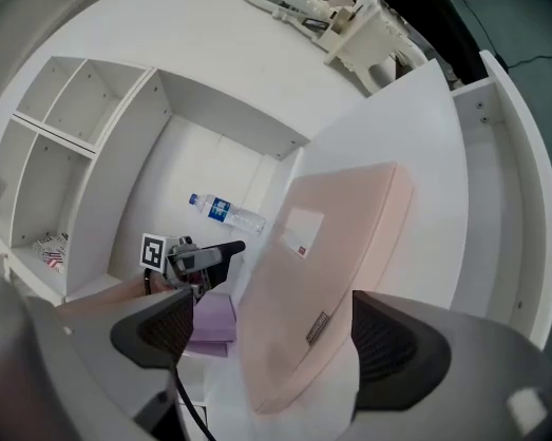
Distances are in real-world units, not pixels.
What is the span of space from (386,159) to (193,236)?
0.637 meters

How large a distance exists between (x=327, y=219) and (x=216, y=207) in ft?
1.118

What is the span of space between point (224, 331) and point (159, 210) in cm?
48.6

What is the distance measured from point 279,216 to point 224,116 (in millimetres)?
407

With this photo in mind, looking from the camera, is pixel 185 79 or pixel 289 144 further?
pixel 289 144

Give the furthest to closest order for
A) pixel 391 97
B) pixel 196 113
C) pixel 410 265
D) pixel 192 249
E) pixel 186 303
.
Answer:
1. pixel 196 113
2. pixel 192 249
3. pixel 391 97
4. pixel 410 265
5. pixel 186 303

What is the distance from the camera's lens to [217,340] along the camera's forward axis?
34.7cm

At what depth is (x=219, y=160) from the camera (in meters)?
0.597

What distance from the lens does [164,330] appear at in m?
0.050

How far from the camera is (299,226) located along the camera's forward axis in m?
0.226

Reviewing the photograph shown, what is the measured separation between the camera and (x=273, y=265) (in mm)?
253

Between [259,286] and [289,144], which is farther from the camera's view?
[289,144]

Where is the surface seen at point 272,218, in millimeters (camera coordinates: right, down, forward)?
(-9, -4, 452)

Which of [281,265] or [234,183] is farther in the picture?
[234,183]

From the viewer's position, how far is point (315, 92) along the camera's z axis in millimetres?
699

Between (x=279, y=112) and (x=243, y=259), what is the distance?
65.4cm

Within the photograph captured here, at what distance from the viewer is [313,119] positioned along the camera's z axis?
2.320ft

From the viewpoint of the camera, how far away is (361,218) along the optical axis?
131 mm

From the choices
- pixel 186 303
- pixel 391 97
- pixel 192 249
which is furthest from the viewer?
pixel 192 249

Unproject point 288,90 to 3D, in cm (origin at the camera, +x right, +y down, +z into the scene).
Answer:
(6.7, -64.0, 64.9)

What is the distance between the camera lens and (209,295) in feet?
1.717

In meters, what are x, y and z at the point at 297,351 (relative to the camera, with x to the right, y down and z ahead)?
(0.021, 0.129, 0.131)

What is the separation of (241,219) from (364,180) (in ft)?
1.219
